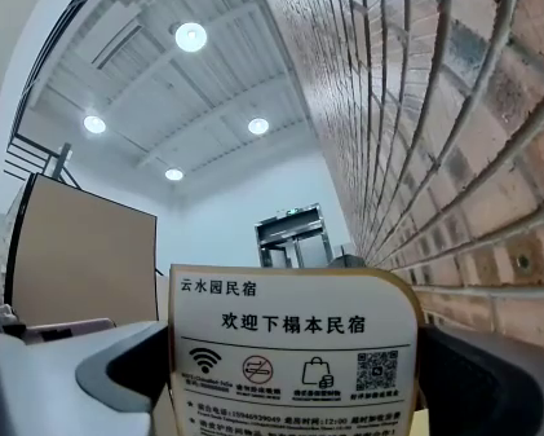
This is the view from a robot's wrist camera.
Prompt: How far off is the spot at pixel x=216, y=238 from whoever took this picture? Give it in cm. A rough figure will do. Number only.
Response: 557

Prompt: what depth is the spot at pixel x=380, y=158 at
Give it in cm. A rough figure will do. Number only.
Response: 47

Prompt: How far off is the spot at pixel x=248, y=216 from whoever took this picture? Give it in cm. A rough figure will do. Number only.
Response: 538

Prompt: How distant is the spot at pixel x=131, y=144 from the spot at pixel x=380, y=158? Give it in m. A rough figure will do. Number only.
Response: 6.24

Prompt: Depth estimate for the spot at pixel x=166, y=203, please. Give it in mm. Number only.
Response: 5944

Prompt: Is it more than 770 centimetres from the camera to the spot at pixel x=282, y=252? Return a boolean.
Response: False

